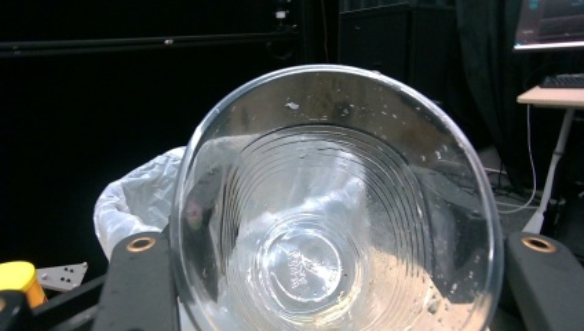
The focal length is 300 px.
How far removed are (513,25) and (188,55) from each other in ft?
5.766

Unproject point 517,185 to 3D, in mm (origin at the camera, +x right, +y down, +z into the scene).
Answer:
(1456, 131, 1916)

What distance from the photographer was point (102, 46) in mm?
976

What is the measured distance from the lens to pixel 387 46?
1525 millimetres

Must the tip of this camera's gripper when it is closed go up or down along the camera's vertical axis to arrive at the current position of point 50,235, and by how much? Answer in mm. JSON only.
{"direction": "down", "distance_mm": 230}

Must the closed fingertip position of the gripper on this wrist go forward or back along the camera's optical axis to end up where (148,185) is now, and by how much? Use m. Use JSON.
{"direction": "forward", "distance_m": 0.202}

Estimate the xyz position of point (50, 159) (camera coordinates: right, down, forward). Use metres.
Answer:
(-0.780, -0.019, 0.960)

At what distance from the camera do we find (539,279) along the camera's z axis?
6.0cm

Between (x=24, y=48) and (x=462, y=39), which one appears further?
(x=462, y=39)

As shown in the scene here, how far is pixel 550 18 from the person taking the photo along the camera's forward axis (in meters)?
1.376

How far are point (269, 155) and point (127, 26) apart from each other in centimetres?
114.7

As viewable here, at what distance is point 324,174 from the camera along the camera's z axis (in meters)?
0.146

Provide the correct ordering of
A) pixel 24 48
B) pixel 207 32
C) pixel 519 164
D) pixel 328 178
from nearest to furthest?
1. pixel 328 178
2. pixel 24 48
3. pixel 207 32
4. pixel 519 164

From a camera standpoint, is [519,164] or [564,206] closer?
[564,206]

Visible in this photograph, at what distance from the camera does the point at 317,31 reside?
154.4cm

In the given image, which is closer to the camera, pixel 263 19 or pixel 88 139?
pixel 88 139

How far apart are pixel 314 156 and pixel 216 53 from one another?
1.275 metres

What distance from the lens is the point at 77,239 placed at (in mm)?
1061

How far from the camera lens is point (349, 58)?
1668 mm

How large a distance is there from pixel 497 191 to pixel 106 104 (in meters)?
2.256

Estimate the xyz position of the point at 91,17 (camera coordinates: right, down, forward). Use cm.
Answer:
(-63.7, -47.1, 94.6)

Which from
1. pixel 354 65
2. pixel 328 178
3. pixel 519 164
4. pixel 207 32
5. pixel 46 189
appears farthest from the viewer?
pixel 519 164

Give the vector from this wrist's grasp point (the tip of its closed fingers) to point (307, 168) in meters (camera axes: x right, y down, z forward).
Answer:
(-0.001, -0.005, 0.032)

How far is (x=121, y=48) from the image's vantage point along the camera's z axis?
101.7 cm

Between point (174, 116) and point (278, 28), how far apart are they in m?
0.686

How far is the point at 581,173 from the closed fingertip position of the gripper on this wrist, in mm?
1051
